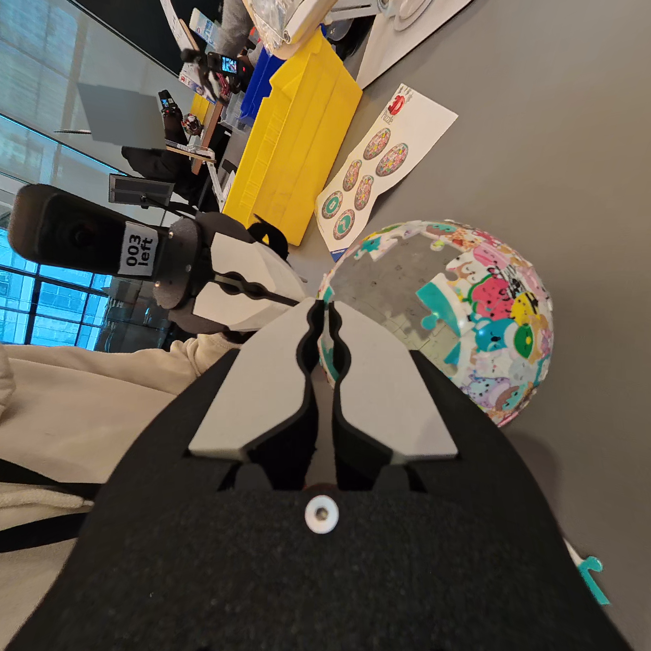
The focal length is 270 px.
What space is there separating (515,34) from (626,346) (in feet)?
0.975

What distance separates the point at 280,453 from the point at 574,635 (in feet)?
0.183

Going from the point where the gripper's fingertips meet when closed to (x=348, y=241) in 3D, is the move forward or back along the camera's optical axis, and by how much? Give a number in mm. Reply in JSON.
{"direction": "forward", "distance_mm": 233}

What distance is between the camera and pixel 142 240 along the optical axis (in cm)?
20.8

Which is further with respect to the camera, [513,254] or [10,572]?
[10,572]

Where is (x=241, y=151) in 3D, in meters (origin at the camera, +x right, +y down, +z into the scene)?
(-0.378, -0.785, 1.229)

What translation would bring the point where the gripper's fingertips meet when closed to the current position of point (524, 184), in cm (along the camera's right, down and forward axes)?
(15.4, -9.8, 6.8)

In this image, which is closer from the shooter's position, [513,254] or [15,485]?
[513,254]

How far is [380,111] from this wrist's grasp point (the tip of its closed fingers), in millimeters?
399

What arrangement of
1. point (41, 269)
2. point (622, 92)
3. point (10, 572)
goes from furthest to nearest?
point (41, 269) > point (10, 572) > point (622, 92)

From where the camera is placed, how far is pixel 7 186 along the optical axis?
377.1 centimetres

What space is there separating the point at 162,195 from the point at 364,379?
205.4 cm

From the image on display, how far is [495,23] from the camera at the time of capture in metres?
0.272

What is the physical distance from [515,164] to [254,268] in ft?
0.738

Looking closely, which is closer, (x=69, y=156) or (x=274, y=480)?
(x=274, y=480)

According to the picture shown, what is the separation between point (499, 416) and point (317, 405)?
0.239 meters

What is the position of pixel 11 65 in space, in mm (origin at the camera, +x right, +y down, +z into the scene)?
(-3765, -3115, 3273)

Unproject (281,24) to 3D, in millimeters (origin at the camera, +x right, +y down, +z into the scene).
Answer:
(-59, -400, 363)

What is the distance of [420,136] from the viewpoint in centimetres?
31.5

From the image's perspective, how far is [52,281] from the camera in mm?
4679

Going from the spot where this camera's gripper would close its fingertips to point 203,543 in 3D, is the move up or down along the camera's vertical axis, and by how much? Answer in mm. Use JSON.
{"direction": "down", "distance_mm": 46}

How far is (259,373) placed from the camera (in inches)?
3.32

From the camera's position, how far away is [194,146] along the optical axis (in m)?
1.016

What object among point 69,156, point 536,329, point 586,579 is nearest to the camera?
point 536,329

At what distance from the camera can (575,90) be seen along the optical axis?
0.199 metres

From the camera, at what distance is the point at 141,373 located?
1.315 feet

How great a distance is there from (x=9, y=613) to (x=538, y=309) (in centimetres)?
40.1
